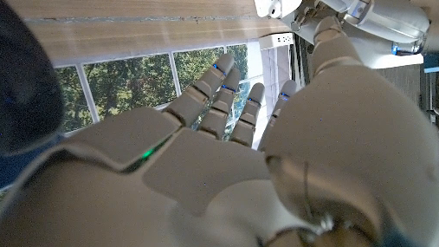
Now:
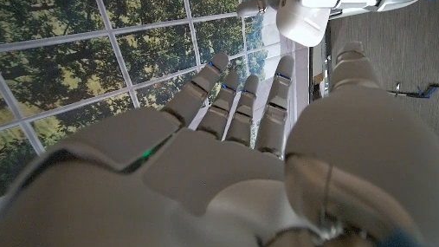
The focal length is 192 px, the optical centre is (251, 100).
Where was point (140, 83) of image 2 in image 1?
hidden
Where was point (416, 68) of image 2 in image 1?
hidden
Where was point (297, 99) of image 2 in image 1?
hidden
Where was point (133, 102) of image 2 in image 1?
hidden
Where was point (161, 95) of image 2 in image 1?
hidden
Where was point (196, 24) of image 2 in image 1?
hidden
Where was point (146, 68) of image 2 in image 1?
hidden
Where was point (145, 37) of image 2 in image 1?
hidden
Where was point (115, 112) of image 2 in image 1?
hidden
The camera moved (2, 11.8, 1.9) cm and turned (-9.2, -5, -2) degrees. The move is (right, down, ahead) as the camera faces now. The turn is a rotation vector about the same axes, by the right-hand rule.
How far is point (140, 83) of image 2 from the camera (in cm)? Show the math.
Match in image 1: hidden, so can't triangulate
Depth ≈ 51.4 cm
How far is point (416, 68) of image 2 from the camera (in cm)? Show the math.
Match in image 1: hidden, so can't triangulate
Depth ≈ 154.4 cm
